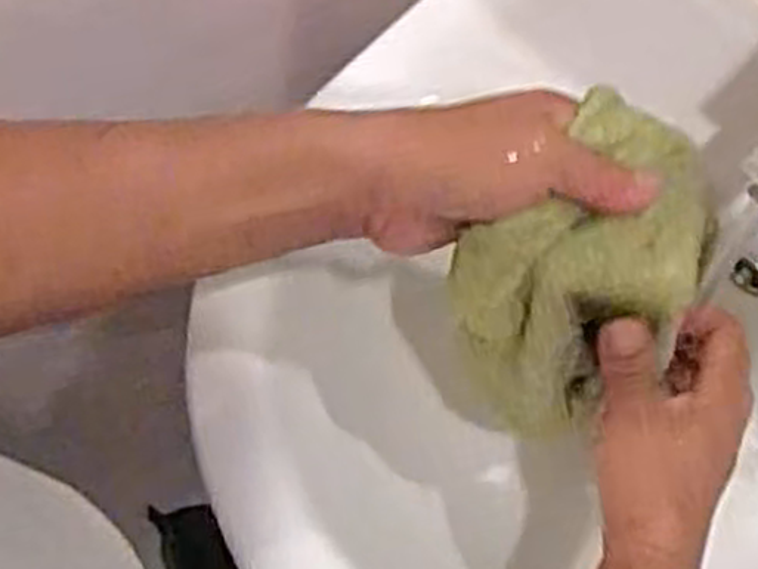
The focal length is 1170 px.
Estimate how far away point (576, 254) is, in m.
0.43
